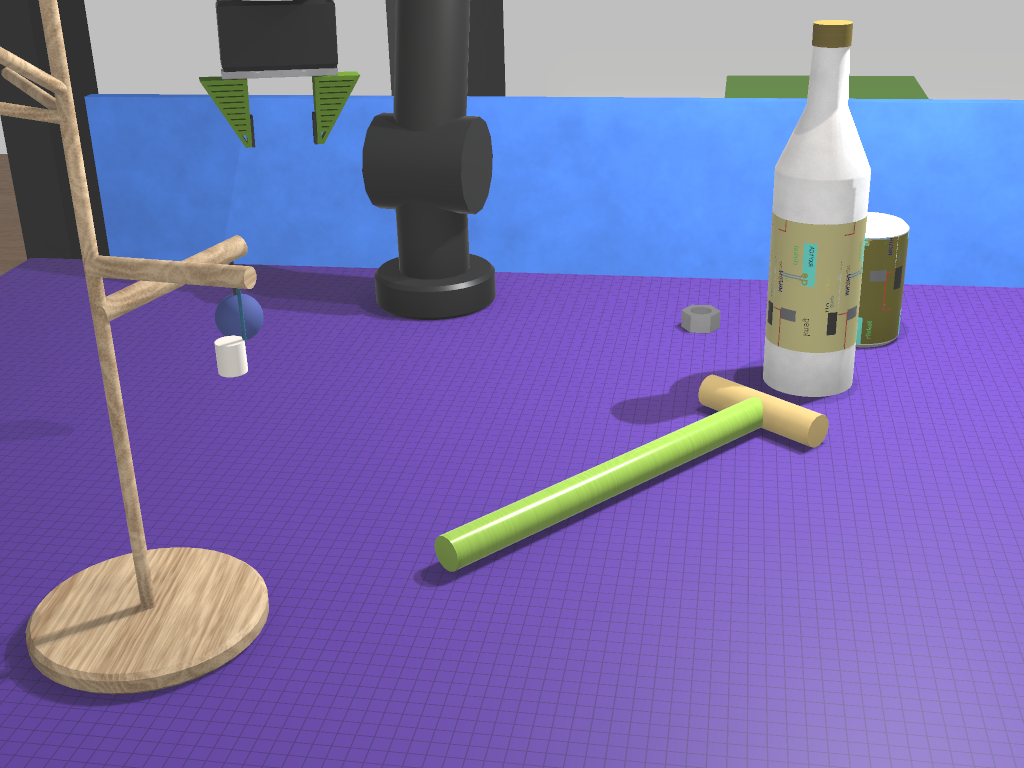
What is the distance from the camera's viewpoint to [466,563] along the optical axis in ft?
2.69

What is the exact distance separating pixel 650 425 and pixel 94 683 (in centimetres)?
48.5

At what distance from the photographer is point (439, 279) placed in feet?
4.15

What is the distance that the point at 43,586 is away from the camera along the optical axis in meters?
0.82

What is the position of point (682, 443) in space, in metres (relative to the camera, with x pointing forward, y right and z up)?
(0.941, 0.127, -0.044)

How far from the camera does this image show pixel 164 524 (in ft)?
2.93

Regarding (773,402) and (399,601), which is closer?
(399,601)

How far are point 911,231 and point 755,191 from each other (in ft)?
0.62

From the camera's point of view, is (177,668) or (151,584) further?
(151,584)

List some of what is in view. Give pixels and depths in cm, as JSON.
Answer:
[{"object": "nut", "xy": [700, 318], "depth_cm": 120.0}, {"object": "ball", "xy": [231, 317], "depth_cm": 76.1}]

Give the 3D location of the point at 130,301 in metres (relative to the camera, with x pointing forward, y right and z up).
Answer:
(0.704, -0.213, 0.046)

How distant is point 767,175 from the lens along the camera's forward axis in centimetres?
150.5

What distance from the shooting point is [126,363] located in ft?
3.85

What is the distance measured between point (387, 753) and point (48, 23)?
1.349ft

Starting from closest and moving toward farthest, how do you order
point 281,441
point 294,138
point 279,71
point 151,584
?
point 151,584, point 279,71, point 281,441, point 294,138

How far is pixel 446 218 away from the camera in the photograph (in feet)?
4.08

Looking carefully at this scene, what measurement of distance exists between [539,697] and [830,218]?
1.605ft

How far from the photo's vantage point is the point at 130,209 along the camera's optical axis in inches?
65.60
